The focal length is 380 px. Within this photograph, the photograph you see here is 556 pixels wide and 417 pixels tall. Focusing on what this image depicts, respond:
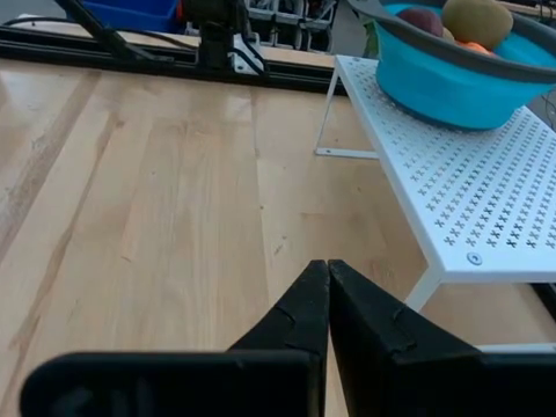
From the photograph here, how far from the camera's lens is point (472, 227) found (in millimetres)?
256

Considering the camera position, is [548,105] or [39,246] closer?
[39,246]

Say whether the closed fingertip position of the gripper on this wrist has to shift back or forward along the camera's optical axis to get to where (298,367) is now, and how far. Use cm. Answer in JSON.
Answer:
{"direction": "back", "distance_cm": 7.5}

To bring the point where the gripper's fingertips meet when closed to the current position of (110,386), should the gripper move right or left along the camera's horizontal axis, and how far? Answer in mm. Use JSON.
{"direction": "left", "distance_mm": 30}

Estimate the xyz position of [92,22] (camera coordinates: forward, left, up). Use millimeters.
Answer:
(562, 276, 276)

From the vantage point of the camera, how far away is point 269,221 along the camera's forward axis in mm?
421

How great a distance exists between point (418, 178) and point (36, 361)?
0.319 metres

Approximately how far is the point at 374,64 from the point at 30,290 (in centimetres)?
42.2

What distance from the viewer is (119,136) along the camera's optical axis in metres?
0.492

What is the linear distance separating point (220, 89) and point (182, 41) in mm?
171

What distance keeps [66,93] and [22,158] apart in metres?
0.155

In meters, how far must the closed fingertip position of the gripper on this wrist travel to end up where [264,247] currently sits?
0.287

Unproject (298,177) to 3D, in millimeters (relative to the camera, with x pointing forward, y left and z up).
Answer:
(487, -27, 40)

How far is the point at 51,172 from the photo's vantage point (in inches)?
16.71

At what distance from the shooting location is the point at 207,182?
0.454 m

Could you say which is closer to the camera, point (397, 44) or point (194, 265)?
point (397, 44)

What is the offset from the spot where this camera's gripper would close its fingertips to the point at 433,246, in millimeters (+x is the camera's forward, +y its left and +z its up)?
(128, -86, -5)

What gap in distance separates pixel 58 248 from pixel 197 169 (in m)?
0.177

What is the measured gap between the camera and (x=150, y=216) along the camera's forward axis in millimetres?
400

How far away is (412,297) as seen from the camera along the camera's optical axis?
0.263 metres

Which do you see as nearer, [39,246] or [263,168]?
[39,246]

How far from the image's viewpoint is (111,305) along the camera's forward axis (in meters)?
0.320

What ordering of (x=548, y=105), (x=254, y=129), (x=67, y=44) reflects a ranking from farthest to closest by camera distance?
(x=548, y=105)
(x=67, y=44)
(x=254, y=129)

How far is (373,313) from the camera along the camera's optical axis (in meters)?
0.071

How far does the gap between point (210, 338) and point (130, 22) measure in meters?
2.148

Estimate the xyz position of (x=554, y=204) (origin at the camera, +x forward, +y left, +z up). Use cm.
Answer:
(29.2, -22.2, 0.3)

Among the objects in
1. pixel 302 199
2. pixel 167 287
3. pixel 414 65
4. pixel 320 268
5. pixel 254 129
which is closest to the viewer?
pixel 320 268
